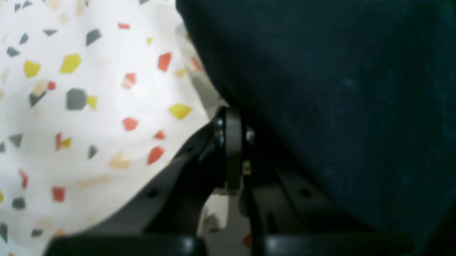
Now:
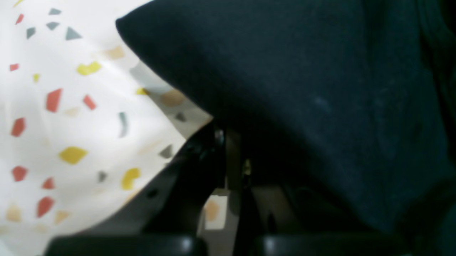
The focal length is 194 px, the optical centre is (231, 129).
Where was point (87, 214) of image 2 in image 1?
hidden
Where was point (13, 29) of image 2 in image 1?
out of view
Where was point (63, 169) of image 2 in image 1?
[171, 119]
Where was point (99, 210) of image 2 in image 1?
hidden
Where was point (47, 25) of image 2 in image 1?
out of view
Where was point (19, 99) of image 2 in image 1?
[134, 53]
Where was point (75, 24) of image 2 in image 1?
out of view
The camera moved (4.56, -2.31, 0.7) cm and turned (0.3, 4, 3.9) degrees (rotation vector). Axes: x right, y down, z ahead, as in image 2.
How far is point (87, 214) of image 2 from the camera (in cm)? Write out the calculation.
Same point in image 1: hidden, so can't triangulate
Depth ~ 9.8 cm
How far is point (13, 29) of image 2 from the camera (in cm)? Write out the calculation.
Same point in image 1: out of view, so can't triangulate
Depth ~ 10.3 cm
